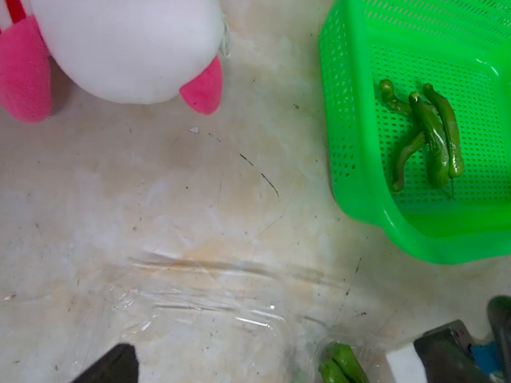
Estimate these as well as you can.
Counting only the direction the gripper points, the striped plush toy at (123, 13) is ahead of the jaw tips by 122 millimeters.
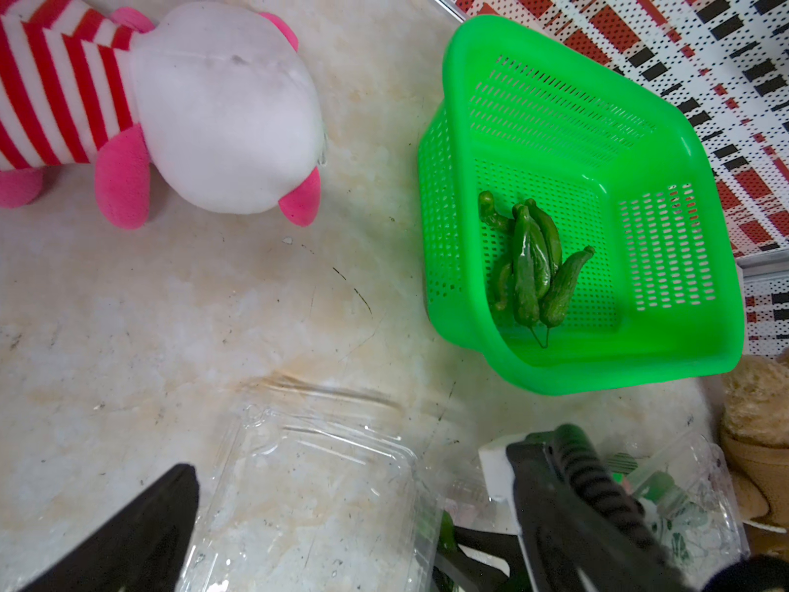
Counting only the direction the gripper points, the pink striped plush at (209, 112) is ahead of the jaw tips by 132 millimeters.
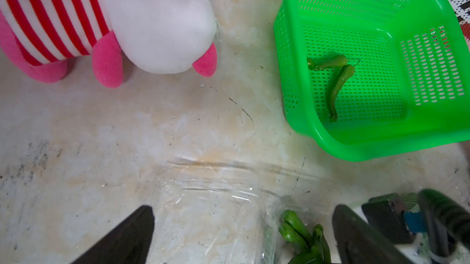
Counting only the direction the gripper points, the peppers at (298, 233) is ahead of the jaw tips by 86 millimeters.
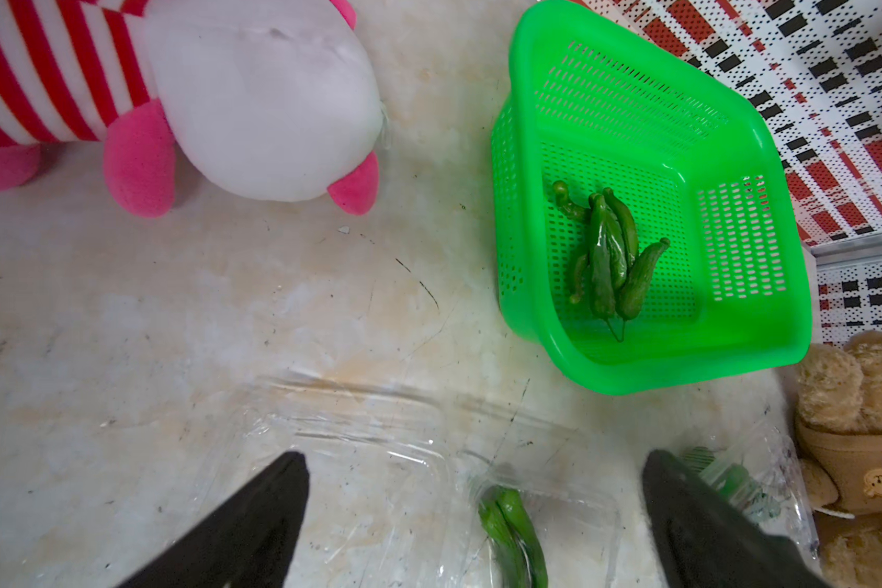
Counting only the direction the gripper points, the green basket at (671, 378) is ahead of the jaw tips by 123 millimeters.
